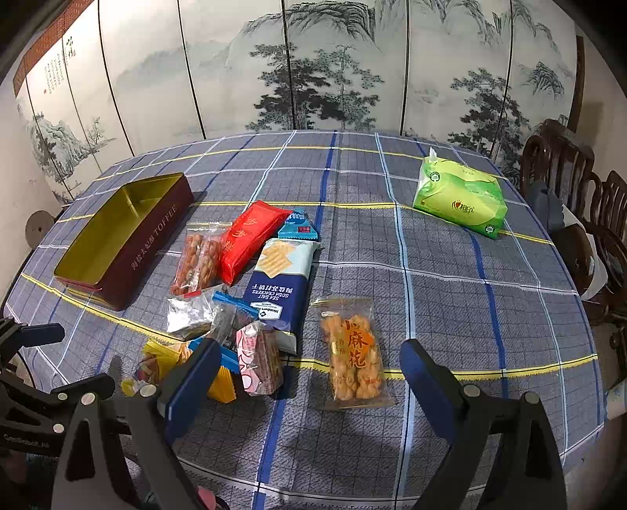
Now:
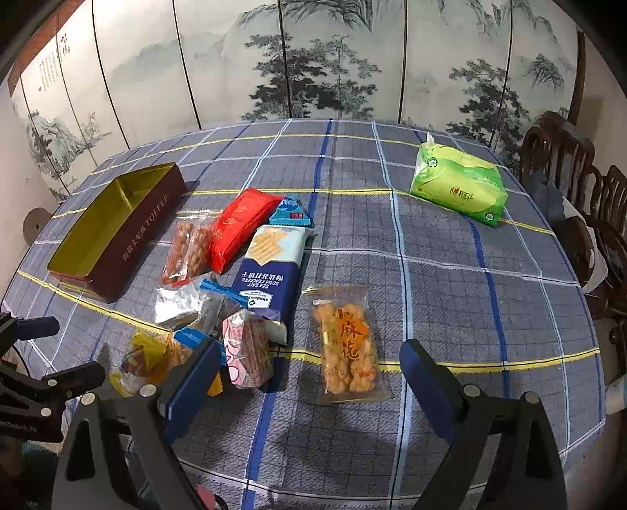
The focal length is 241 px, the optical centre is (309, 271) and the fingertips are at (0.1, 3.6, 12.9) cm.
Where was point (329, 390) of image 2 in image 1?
[337, 397]
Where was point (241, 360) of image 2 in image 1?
[255, 369]
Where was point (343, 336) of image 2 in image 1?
[350, 346]
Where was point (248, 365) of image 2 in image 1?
[261, 374]
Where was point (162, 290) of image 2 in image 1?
[174, 301]
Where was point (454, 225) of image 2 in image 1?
[456, 238]
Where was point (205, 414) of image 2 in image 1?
[218, 420]
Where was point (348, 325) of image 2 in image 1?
[355, 335]
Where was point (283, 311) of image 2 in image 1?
[292, 322]
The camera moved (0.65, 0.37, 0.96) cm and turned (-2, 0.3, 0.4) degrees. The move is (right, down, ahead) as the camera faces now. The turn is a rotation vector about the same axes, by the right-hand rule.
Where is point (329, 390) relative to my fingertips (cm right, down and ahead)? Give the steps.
In image 1: (337, 397)
Lens distortion: too large to triangulate
Estimated depth ≈ 14.9 cm
Right of the camera ≈ 1.4 cm
Down from the camera ≈ 8.1 cm
From the fingertips = (right, down, depth) - fingertips = (1.4, 8.1, 14.9) - (0.1, 3.6, 12.9) = (1.3, 4.5, 2.0) cm
Between the fingers? no
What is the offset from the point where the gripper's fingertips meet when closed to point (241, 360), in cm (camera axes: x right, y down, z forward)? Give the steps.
In image 1: (255, 369)
Lens distortion: small
Without the rotation = (255, 369) rotated by (2, -0.3, -0.4) degrees = (255, 360)
Parallax in x = 255 - 241 = 14 px
Pixels from centre = 255 - 309 = -54 px
Depth = (focal length × move right - pixels from centre × move ahead) / parallax = (241 × 0.65 - (-54) × 0.96) / 14 = (156.65 - (-51.84)) / 14 = 208.49 / 14 = 14.9 cm
Right of the camera ≈ -4.5 cm
Down from the camera ≈ 5.9 cm
From the fingertips = (right, down, depth) - fingertips = (-4.5, 5.9, 14.9) - (0.1, 3.6, 12.9) = (-4.6, 2.3, 2.0) cm
Between the fingers? no
